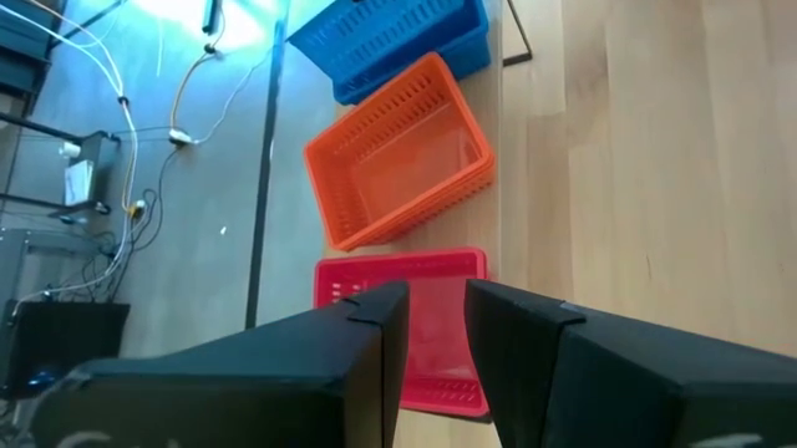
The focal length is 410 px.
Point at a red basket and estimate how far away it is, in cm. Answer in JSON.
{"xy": [441, 391], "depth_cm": 30.3}
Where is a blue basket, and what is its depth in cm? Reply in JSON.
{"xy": [366, 37], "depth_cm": 36.1}
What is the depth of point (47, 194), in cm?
346.4
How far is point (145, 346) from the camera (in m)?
2.50
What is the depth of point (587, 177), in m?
0.46
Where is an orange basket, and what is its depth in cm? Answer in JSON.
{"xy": [402, 159], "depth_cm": 39.1}
